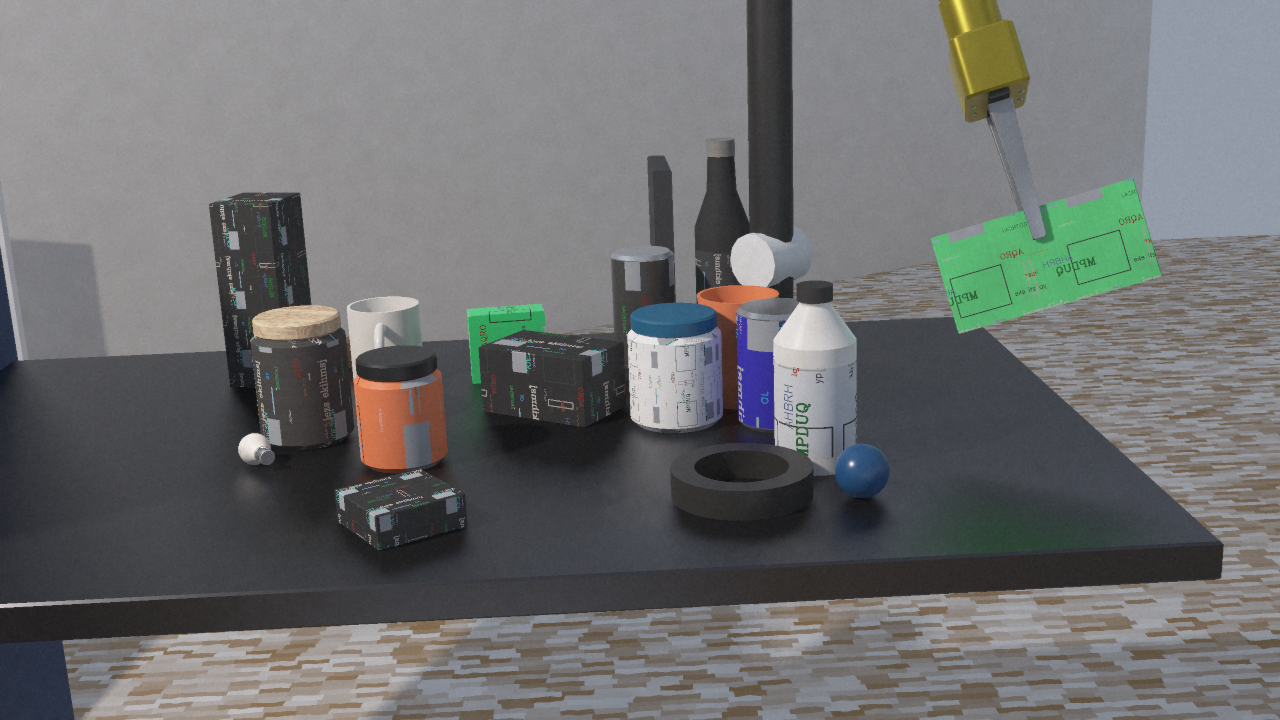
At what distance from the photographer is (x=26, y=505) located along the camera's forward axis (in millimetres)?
1206

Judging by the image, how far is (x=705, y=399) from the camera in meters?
1.319

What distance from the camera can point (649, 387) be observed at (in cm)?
131.5

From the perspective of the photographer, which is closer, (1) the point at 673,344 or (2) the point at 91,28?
(1) the point at 673,344

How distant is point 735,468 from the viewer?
47.35 inches

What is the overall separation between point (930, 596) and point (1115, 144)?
404.5 cm

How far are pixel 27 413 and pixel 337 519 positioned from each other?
50.2 centimetres

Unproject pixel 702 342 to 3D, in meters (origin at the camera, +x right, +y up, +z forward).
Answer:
(0.056, 0.016, 1.304)

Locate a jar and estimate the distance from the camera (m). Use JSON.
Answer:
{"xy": [675, 367], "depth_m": 1.302}

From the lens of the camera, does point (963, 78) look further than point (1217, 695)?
No

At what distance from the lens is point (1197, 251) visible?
587.5 centimetres

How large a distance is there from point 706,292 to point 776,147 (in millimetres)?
167

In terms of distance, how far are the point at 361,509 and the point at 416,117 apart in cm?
356.6

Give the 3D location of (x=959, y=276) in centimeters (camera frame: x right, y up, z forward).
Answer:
(28.1, 7.3, 127.8)

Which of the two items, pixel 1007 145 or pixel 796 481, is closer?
pixel 796 481

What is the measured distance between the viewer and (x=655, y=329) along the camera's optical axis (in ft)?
4.266

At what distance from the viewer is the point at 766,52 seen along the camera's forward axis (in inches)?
55.83

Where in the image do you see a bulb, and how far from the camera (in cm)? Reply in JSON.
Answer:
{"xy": [256, 450], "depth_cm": 126.4}

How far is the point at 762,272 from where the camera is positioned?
1467mm
